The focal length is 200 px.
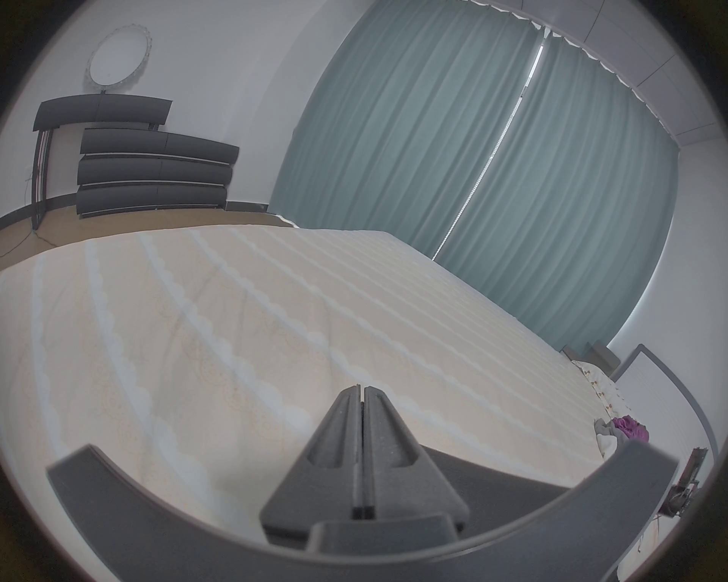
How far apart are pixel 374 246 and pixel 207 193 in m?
1.533

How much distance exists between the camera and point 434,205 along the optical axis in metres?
1.241

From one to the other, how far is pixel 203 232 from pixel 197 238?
30mm

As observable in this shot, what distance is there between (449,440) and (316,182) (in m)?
1.846

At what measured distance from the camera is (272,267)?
27.2 centimetres

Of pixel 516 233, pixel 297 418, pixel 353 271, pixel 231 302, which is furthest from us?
pixel 516 233

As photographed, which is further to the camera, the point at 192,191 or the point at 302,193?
the point at 302,193

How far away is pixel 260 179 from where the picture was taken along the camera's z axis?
1.576 m

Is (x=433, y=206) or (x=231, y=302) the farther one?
(x=433, y=206)

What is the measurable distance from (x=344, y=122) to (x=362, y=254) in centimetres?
150.6

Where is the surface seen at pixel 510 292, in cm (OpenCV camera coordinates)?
(102.5, 1.0, 117.8)

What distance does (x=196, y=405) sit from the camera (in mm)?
92

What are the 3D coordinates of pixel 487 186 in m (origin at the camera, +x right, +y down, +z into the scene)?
(0.814, -0.686, 1.060)

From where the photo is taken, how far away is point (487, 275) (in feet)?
3.989

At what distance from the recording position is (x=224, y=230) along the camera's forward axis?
0.970ft

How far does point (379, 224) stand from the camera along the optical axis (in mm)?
1440

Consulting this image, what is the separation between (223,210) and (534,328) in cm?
272.4

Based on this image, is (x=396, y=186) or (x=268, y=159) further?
(x=268, y=159)

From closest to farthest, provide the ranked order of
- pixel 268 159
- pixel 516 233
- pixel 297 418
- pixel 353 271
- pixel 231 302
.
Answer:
pixel 297 418 < pixel 231 302 < pixel 353 271 < pixel 516 233 < pixel 268 159

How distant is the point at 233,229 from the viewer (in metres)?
0.314

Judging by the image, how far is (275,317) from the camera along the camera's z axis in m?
0.196

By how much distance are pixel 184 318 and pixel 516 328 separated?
1.026 m

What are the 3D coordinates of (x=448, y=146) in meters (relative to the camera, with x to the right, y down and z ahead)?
(0.576, -0.986, 1.081)
